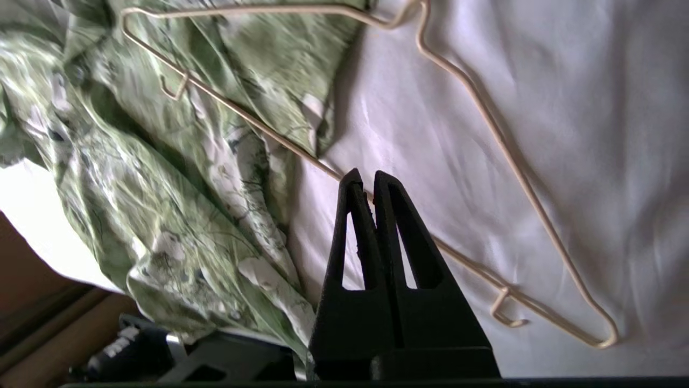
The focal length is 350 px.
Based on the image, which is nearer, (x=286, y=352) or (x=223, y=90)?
(x=223, y=90)

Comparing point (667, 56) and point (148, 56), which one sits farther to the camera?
point (148, 56)

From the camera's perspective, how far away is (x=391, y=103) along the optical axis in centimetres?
20.3

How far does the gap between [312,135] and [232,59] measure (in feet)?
0.250

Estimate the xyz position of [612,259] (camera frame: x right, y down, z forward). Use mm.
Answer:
(155, 37, 197)

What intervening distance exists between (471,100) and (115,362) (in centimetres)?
78.0

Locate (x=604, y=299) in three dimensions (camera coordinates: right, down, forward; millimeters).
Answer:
(158, 63, 207)

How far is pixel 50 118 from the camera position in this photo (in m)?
0.386

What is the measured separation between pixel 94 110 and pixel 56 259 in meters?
0.565

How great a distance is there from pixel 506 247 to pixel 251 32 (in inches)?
8.40

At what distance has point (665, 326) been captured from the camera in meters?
0.204

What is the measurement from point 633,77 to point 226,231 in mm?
307

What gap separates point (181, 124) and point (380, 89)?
19.8cm

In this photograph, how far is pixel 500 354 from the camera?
26.9cm

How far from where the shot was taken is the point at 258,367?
1.542 ft

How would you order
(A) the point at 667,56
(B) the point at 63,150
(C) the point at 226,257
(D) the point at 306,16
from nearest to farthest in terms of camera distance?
(A) the point at 667,56 < (D) the point at 306,16 < (C) the point at 226,257 < (B) the point at 63,150

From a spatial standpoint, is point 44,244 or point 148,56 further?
point 44,244

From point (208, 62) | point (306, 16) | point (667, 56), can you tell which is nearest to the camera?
point (667, 56)

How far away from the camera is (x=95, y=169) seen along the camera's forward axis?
42.1cm

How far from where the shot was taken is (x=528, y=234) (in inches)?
8.37

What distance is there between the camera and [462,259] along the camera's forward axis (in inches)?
9.34

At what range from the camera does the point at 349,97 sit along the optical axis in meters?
0.213

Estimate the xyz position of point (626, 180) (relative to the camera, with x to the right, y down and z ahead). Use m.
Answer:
(0.147, -0.008, 0.177)
